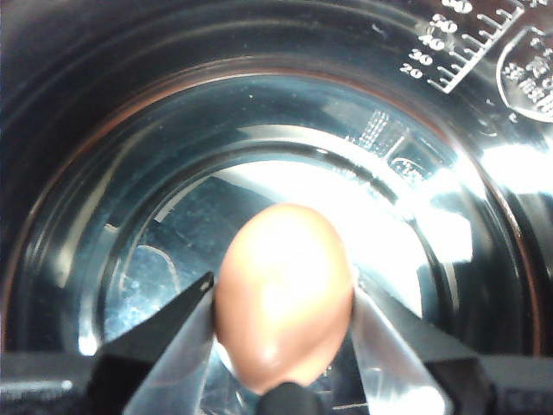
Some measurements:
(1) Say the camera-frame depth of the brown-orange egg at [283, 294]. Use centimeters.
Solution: 11.0
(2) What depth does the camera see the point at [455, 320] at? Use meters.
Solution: 0.153
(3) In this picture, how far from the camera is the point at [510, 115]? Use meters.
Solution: 0.120
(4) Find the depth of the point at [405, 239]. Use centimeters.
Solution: 16.9
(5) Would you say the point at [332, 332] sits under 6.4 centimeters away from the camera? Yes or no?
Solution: no
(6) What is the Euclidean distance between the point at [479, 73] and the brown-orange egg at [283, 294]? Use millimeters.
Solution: 86
